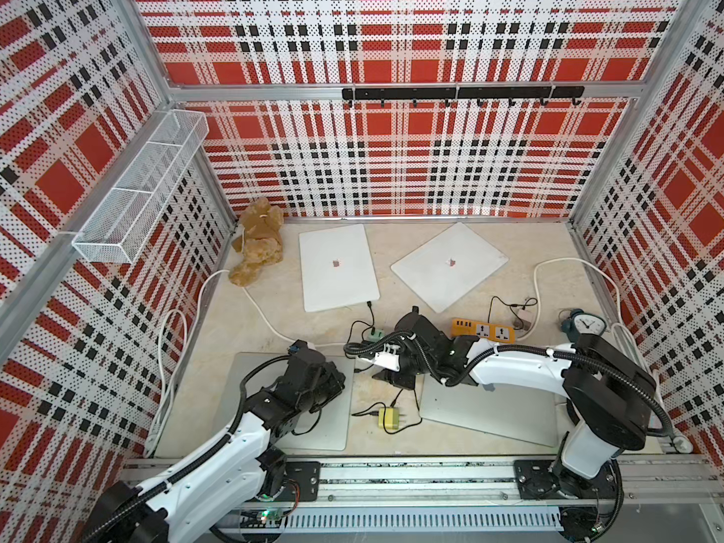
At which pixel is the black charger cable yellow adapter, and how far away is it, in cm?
(389, 418), 80.9 cm
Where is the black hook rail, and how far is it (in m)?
(479, 94), 0.906 m
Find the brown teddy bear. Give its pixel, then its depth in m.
(260, 242), 0.971 m
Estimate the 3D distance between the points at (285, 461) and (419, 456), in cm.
28.3
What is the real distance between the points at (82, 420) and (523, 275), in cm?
108.1
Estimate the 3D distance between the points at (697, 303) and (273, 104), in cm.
110.9
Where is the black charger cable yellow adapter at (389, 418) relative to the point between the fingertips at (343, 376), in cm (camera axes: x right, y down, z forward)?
10.7, 7.4, -5.5
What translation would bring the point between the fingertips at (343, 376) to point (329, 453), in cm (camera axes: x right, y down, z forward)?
-2.0, 14.1, -7.6
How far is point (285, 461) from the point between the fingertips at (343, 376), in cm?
22.1
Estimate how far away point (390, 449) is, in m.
0.80
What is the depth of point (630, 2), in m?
0.78
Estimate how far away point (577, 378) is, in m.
0.46
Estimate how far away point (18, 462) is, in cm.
55.9
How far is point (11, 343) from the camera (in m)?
0.52
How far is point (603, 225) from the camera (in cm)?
112.8
